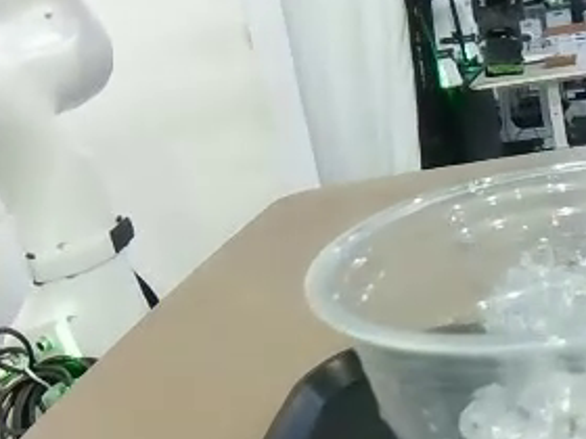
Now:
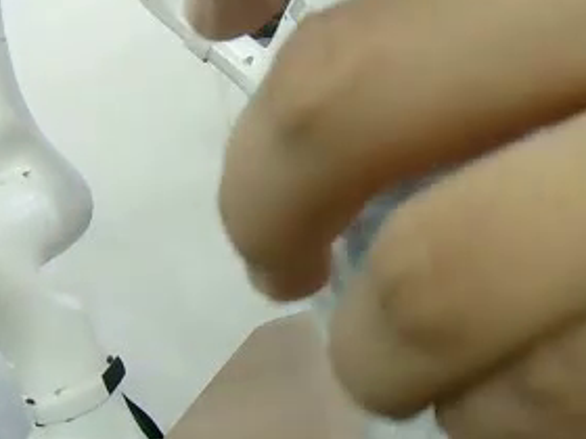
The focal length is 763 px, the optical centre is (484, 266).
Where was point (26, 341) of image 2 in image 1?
[31, 189]
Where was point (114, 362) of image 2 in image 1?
[122, 222]
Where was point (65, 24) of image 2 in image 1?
out of view
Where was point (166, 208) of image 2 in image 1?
[177, 115]
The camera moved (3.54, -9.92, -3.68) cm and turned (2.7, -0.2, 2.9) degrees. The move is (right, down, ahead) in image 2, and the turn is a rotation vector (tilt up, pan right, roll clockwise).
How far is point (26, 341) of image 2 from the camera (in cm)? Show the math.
Match in image 1: (31, 189)
Lens distortion: too large to triangulate
Depth by eye ≈ 68.3 cm
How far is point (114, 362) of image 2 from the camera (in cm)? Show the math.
Match in image 1: (122, 222)
Lens distortion: too large to triangulate
Depth by eye ≈ 77.7 cm
